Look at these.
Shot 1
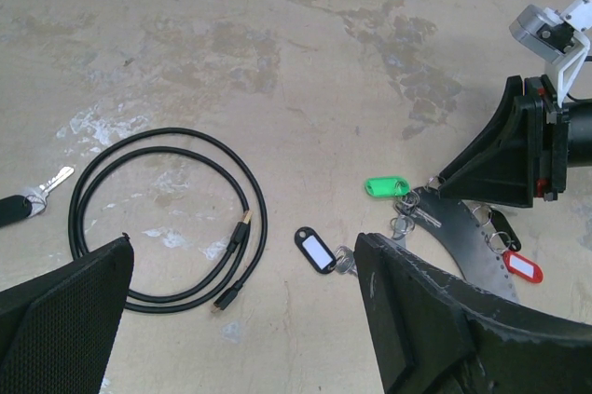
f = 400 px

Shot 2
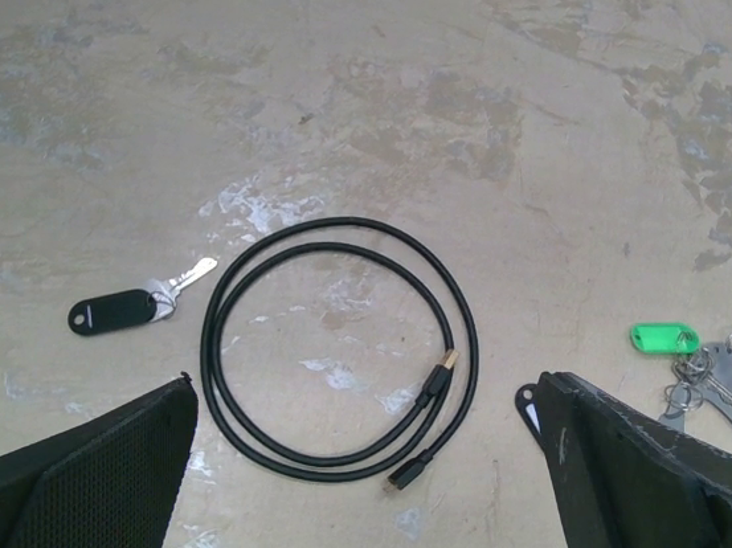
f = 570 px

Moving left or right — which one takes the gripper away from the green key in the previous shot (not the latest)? left
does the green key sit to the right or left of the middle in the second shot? right
